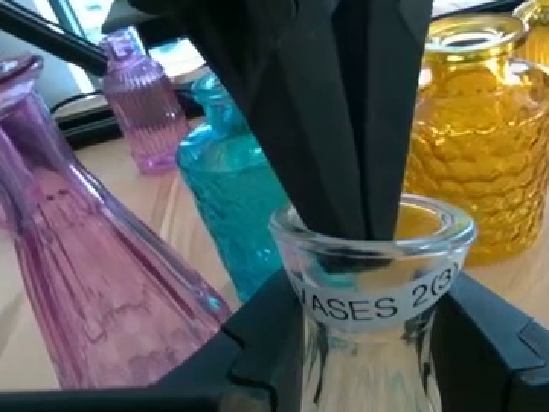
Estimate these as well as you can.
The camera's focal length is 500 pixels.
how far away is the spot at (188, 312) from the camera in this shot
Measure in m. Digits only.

0.179

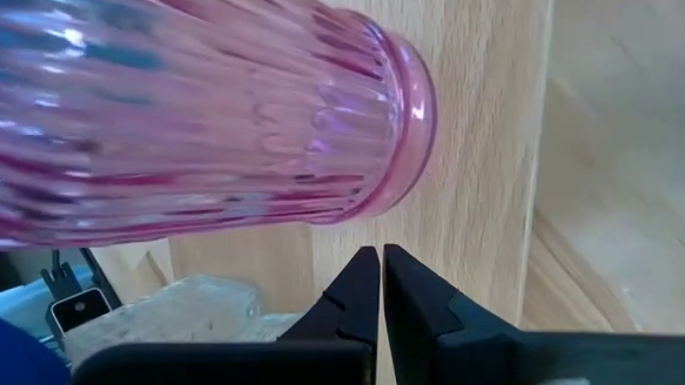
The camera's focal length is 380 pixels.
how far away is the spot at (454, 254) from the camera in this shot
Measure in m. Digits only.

0.138

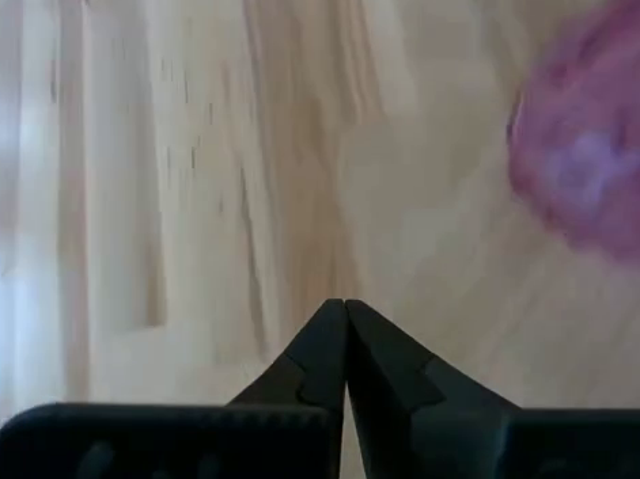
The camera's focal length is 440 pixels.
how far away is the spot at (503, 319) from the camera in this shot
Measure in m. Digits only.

0.134

